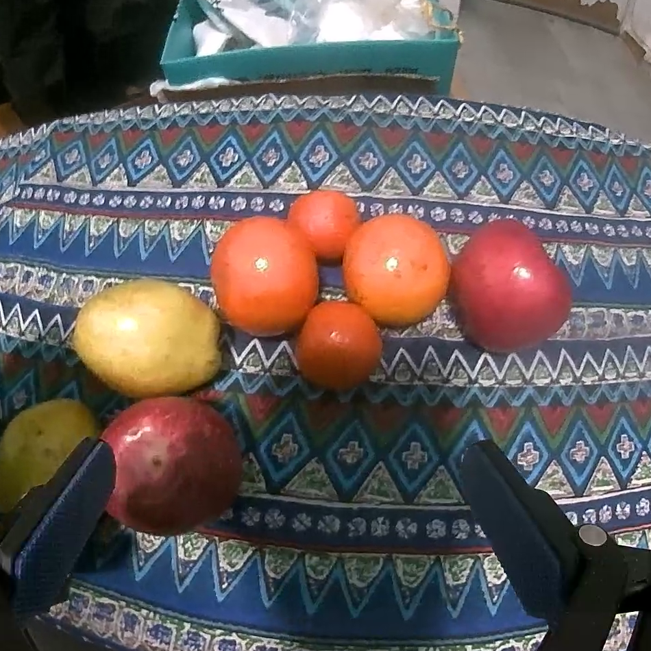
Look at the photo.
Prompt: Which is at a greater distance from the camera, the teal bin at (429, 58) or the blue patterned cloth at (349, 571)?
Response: teal bin

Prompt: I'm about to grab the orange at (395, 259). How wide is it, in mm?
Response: 60

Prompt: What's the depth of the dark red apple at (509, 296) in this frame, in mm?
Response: 193

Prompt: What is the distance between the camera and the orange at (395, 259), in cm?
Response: 21.5

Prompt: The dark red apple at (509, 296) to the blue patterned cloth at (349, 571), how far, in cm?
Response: 16.2

